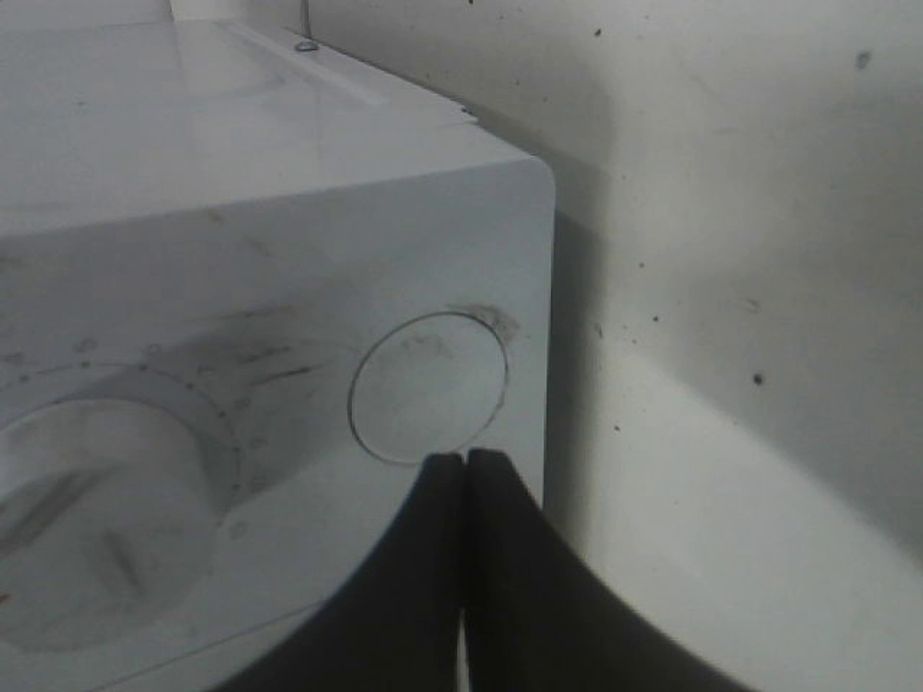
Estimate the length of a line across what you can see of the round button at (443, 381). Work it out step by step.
True size ≈ 3.6 cm
Edges: (348, 413), (508, 360)
Size in pixels = √((508 − 348)² + (413 − 360)²) = 169 px
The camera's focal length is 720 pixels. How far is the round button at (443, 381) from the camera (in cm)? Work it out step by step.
Distance from the camera = focal length × true size / size in pixels = 720 × 3.6 / 169 = 15.3 cm
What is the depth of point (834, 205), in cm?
10.7
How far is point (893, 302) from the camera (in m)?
0.102
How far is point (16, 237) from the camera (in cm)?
10.4
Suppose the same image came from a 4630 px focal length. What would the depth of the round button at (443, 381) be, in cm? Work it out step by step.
Distance from the camera = focal length × true size / size in pixels = 4630 × 3.6 / 169 = 98.6 cm
